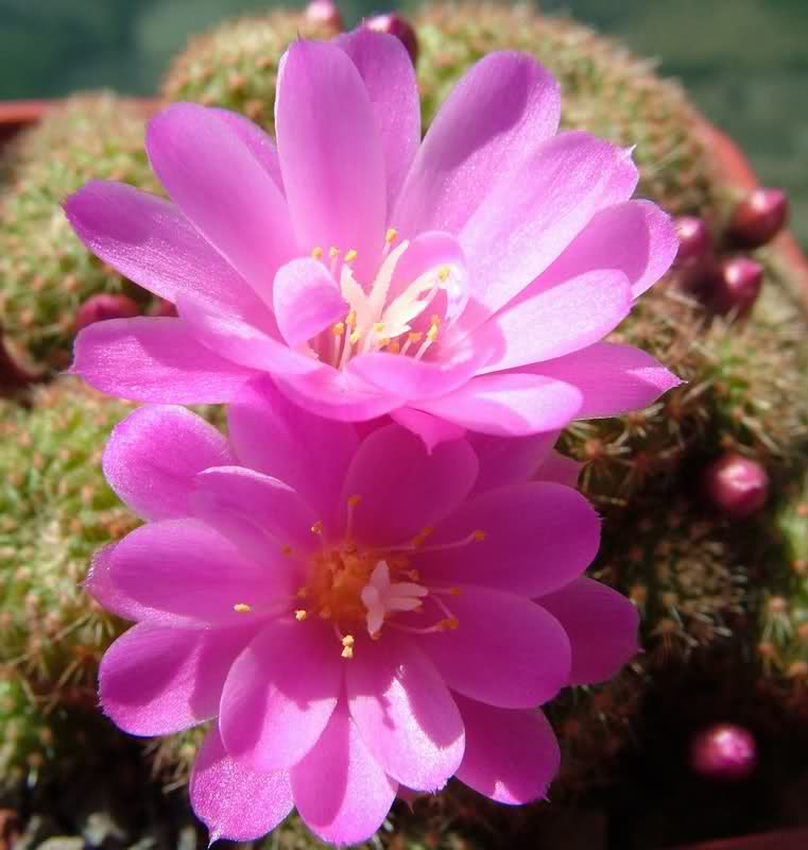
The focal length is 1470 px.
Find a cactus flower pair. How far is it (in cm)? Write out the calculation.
Location: (365, 432)
Opposite edges: (321, 834), (404, 50)
Apparent size = √((404 - 321)² + (834 - 50)²) = 788 px
Physical size ≈ 5.2 cm
Distance = focal length × physical size / apparent size = 1470 × 5.2 / 788 = 9.7 cm
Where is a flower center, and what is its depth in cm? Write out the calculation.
Location: (383, 307)
Opposite edges: (309, 343), (459, 272)
Apparent size = √((459 - 309)² + (343 - 272)²) = 166 px
Physical size ≈ 1.1 cm
Distance = focal length × physical size / apparent size = 1470 × 1.1 / 166 = 9.7 cm
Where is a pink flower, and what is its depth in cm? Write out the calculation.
Location: (384, 251)
Opposite edges: (79, 234), (669, 264)
Apparent size = √((669 - 79)² + (264 - 234)²) = 591 px
Physical size ≈ 3.9 cm
Distance = focal length × physical size / apparent size = 1470 × 3.9 / 591 = 9.7 cm
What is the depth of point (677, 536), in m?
0.135
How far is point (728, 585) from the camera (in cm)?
13.6
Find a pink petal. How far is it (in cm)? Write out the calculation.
Location: (330, 153)
Opposite edges: (309, 43), (360, 278)
Apparent size = √((360 - 309)² + (278 - 43)²) = 240 px
Physical size ≈ 1.6 cm
Distance = focal length × physical size / apparent size = 1470 × 1.6 / 240 = 9.8 cm
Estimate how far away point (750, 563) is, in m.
0.143
